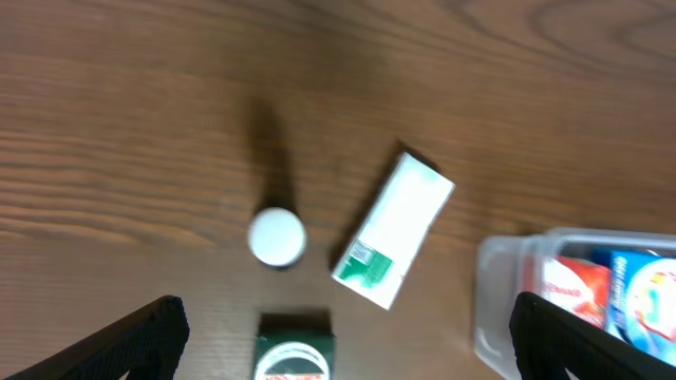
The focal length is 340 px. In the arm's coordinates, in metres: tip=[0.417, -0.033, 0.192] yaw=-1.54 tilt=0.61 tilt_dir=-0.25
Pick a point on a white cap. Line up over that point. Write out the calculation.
White cap: at (278, 238)
Going straight down, the gripper lands at: (293, 259)
Error right in the picture ≈ -0.014 m
Error up in the picture ≈ 0.019 m
Picture right, in the arm's axes = (cos(yaw), sin(yaw)) = (cos(-1.54), sin(-1.54)) = (0.031, -1.000)
Picture up, in the arm's axes = (-sin(yaw), cos(yaw)) = (1.000, 0.031)
Move = error right * picture right + error up * picture up = -0.014 * (0.031, -1.000) + 0.019 * (1.000, 0.031) = (0.019, 0.015) m
New position = tip + move = (0.417, -0.033) + (0.019, 0.015) = (0.436, -0.018) m
Distance to move = sqrt(0.019^2 + 0.015^2) = 0.024 m
Already lined up (within 0.02 m)? 0.024 >= 0.02, so no
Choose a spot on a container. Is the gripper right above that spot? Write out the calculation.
Container: at (512, 257)
Going straight down, the gripper lands at: (293, 259)
Error right in the picture ≈ 0.163 m
Error up in the picture ≈ 0.005 m
Picture right, in the arm's axes = (cos(yaw), sin(yaw)) = (cos(-1.54), sin(-1.54)) = (0.031, -1.000)
Picture up, in the arm's axes = (-sin(yaw), cos(yaw)) = (1.000, 0.031)
Move = error right * picture right + error up * picture up = 0.163 * (0.031, -1.000) + 0.005 * (1.000, 0.031) = (0.010, -0.163) m
New position = tip + move = (0.417, -0.033) + (0.010, -0.163) = (0.427, -0.196) m
Distance to move = sqrt(0.010^2 + (-0.163)^2) = 0.163 m
Lined up (within 0.02 m)? 0.163 >= 0.02, so no
